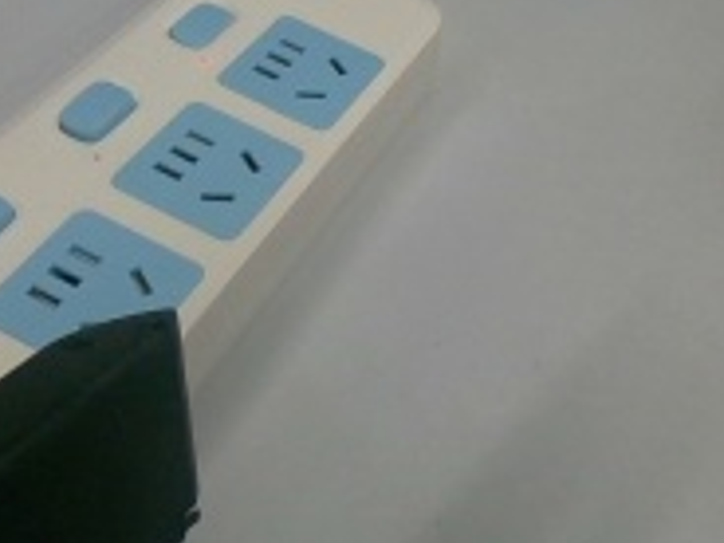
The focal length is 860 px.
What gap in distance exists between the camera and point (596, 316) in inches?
9.40

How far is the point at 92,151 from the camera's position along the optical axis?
0.221 meters

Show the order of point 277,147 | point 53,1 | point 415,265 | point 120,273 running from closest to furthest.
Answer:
point 120,273 → point 277,147 → point 415,265 → point 53,1

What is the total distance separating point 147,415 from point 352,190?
177 millimetres

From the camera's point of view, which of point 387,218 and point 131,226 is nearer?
point 131,226

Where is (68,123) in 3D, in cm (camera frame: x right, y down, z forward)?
(-6.9, -3.6, 22.4)

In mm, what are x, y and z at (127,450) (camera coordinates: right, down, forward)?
(-20, 16, 80)

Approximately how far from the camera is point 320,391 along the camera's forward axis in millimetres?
222

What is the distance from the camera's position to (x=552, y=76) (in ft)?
0.960

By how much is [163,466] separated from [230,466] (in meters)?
0.129

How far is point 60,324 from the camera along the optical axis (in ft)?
0.639

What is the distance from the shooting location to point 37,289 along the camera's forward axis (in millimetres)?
199

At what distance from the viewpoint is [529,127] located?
0.914 ft

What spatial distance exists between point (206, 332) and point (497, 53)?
0.153 meters

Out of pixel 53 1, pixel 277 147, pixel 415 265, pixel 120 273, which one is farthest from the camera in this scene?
pixel 53 1

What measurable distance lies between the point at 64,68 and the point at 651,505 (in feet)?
0.699

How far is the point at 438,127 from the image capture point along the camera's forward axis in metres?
0.275

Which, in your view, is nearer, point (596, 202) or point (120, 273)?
point (120, 273)

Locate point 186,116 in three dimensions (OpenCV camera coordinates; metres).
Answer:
(-0.043, -0.039, 0.229)

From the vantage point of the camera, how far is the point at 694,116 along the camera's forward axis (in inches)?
11.31

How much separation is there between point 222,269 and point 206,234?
0.035ft

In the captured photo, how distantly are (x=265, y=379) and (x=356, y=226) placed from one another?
2.14 inches
